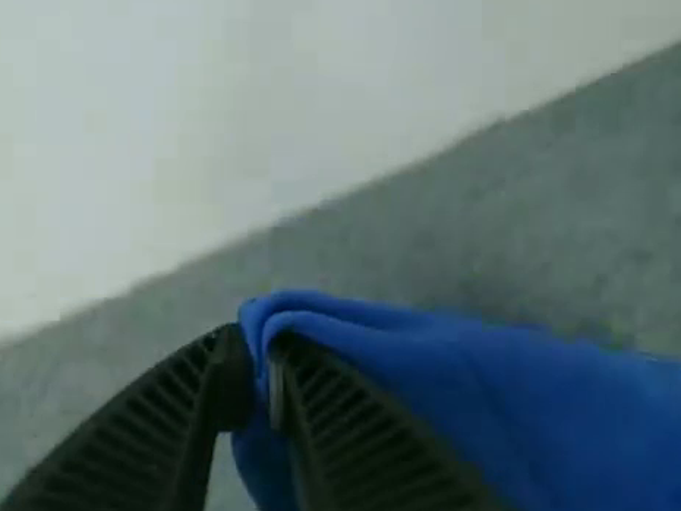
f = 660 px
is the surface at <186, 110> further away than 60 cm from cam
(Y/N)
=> N.
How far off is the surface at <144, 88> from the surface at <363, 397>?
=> ~33.4 cm.
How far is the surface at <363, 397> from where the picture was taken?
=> ~10.9 cm.
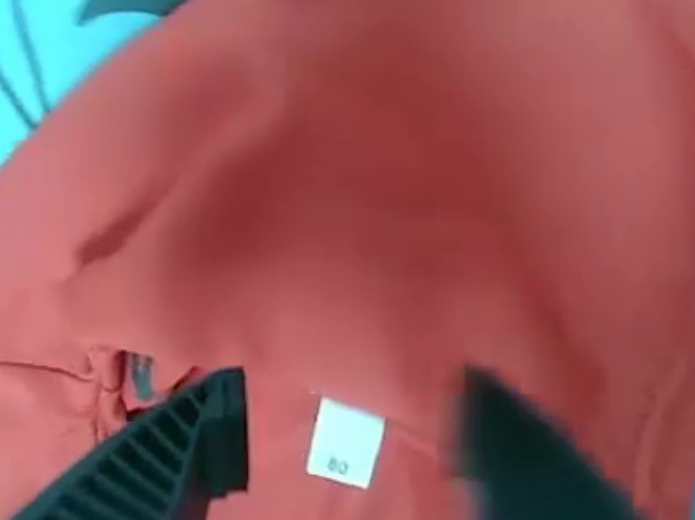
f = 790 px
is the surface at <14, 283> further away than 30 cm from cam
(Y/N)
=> N.
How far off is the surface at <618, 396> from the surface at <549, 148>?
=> ~5.9 cm.
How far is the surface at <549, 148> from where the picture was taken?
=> ~18.0 cm.
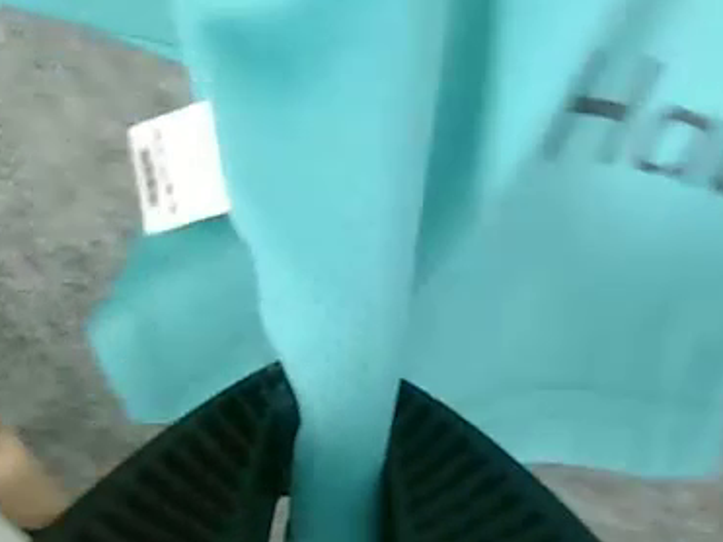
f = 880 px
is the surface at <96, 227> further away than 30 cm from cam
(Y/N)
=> N.
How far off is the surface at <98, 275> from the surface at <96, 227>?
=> ~1.2 cm.
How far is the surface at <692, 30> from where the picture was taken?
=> ~14.6 cm.
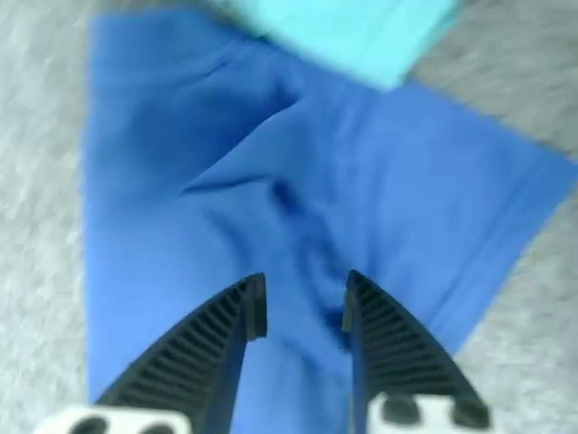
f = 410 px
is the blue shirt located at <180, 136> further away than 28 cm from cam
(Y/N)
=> N.
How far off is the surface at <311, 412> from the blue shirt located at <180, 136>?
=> ~15.5 cm.
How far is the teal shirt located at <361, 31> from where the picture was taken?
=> ~14.8 cm.
